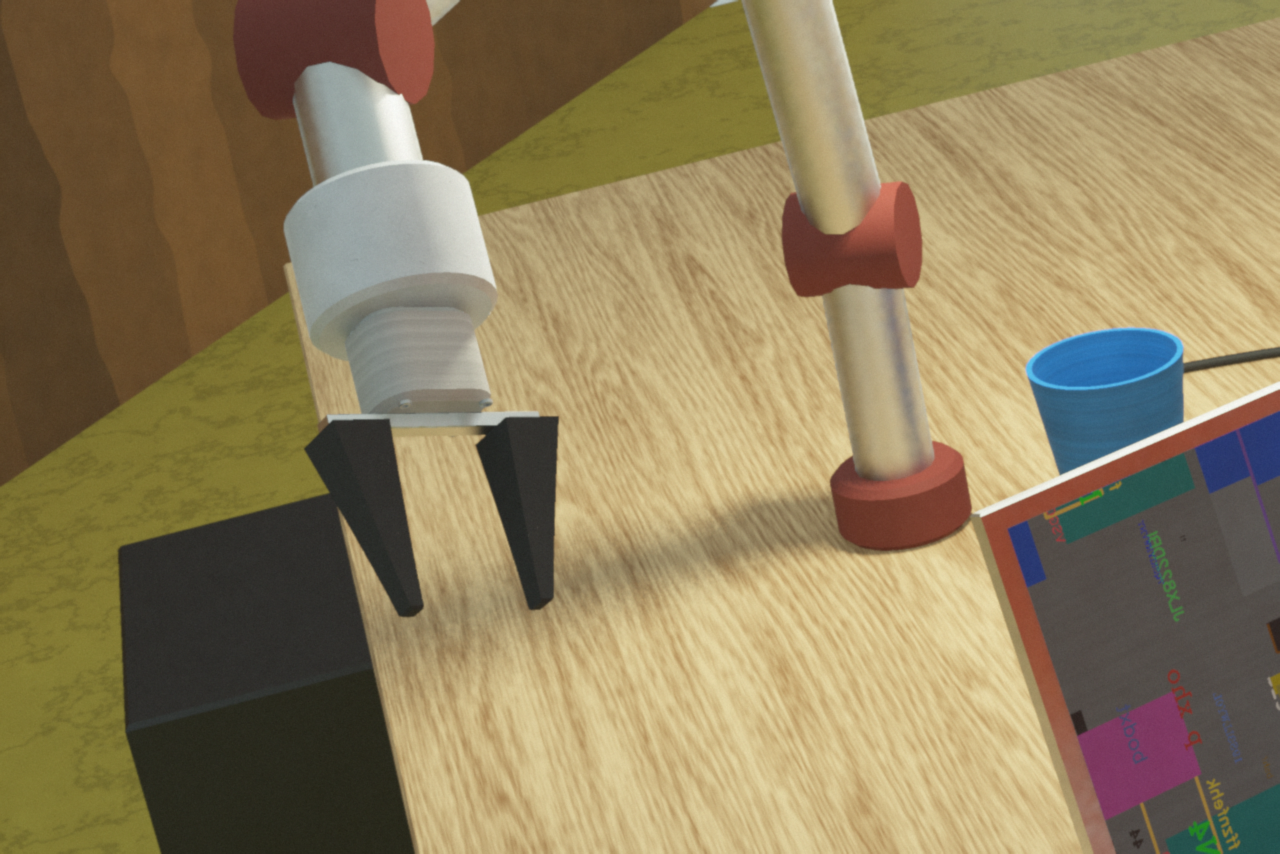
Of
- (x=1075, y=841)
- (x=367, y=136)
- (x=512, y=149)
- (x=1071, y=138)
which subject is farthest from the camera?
(x=512, y=149)

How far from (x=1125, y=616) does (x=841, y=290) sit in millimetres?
452

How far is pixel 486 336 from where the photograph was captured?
2.11 meters

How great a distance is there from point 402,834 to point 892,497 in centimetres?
89.4

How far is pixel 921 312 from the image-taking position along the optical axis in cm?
198.4

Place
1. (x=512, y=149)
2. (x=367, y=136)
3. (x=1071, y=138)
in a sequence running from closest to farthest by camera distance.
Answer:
1. (x=367, y=136)
2. (x=1071, y=138)
3. (x=512, y=149)

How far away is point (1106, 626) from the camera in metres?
1.20

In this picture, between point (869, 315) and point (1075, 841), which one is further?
point (869, 315)

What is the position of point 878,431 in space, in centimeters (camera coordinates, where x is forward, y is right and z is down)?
(164.9, 12.3, 0.2)

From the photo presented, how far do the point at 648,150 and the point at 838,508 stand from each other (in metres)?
3.60

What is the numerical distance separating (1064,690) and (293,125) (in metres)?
3.85

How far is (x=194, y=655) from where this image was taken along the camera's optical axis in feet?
8.10

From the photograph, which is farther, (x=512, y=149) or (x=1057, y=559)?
(x=512, y=149)

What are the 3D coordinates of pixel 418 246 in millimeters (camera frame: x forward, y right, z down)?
(1152, -80, -65)

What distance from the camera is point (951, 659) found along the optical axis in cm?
153.2

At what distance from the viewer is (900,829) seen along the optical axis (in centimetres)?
139.0

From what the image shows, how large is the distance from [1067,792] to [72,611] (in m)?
2.84

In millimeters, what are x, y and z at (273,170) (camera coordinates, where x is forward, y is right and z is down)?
(4888, -560, -392)

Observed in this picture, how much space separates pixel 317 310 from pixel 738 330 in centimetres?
87.9

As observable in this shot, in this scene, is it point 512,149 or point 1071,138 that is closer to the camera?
point 1071,138

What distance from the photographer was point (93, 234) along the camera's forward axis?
14.863 ft

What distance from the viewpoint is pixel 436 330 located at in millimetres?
1162

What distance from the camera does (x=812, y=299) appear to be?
80.58 inches
